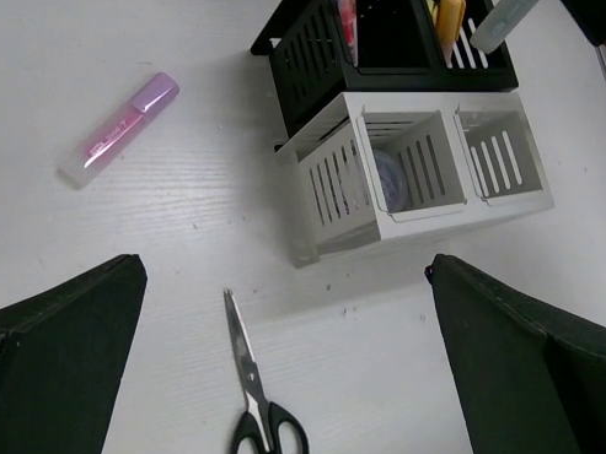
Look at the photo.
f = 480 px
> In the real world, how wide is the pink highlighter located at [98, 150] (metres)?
Around 0.024 m
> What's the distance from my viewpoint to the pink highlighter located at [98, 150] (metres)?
Around 0.369 m
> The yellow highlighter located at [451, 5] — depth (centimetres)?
Around 40.0 cm
